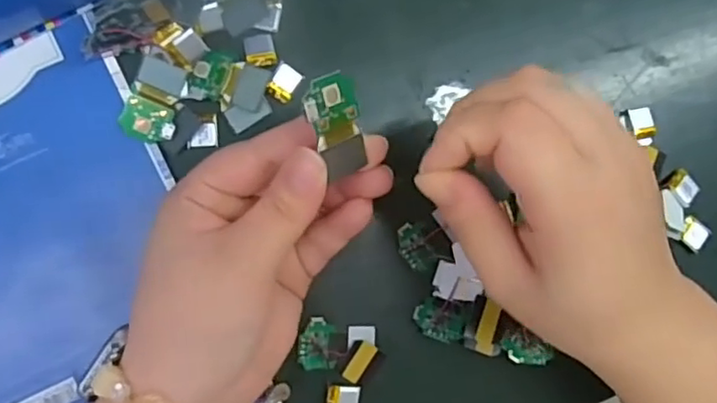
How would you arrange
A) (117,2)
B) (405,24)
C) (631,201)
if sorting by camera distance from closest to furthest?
(631,201) → (117,2) → (405,24)

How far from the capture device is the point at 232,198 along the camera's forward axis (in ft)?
0.824

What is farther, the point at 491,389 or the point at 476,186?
the point at 491,389

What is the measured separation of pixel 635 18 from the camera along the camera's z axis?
0.344 metres

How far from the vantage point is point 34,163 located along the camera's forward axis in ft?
0.966

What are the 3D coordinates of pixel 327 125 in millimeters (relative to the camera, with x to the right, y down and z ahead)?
(-11, -28, 229)

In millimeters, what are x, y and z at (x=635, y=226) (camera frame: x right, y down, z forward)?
(99, 9, 224)

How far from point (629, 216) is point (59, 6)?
26.8 cm

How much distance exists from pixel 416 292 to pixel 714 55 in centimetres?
21.1

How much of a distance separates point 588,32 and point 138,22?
23.0cm

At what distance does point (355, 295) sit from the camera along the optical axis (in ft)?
1.055

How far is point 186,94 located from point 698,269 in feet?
0.937

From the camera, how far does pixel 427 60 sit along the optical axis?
1.066 ft

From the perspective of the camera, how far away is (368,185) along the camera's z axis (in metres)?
0.254

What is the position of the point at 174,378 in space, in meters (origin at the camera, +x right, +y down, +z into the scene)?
(-0.069, 0.066, 0.235)

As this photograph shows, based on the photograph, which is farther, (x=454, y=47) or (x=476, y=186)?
(x=454, y=47)

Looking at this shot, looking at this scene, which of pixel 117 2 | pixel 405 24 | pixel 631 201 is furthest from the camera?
pixel 405 24

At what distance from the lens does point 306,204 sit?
232 mm

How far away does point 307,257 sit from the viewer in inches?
10.93

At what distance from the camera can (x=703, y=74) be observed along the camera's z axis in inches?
13.55

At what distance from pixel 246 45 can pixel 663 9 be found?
0.228m

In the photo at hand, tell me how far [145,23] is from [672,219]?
11.31 inches

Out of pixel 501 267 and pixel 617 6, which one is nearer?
pixel 501 267
